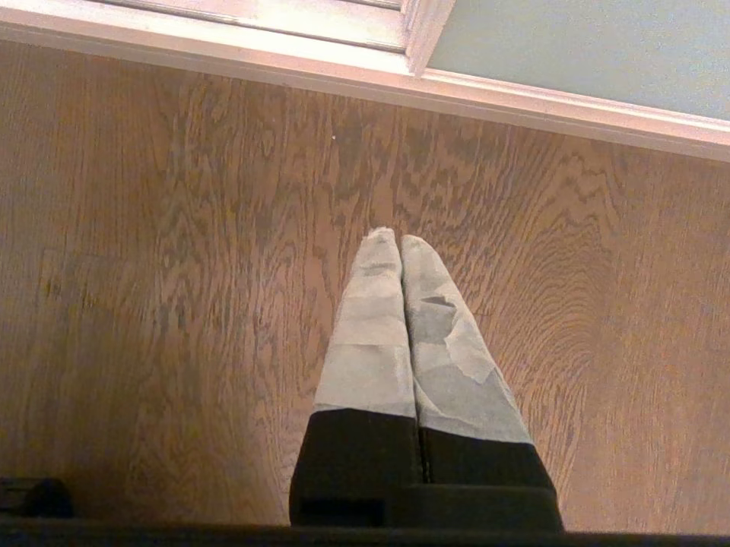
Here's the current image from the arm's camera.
Depth of the point at x=659, y=434 from the viewer?
(1) 59.1 cm (2) 35.8 cm
1
what depth is the point at x=703, y=268 at
(1) 58.3 cm (2) 118.0 cm (3) 238.9 cm
1
How far off is the point at x=542, y=336 from the point at x=704, y=163?
(1) 48.1 cm (2) 8.8 cm (3) 15.4 cm (4) 27.2 cm
4
The point at x=201, y=436 — depth?
(1) 55.9 cm (2) 244.3 cm (3) 26.7 cm (4) 116.8 cm
1
Camera distance of the point at x=704, y=163?
(1) 17.4 cm (2) 57.5 cm (3) 31.7 cm (4) 9.6 cm
2
Camera-to-point at x=436, y=220 range?
(1) 55.9 cm (2) 20.5 cm (3) 33.9 cm
1
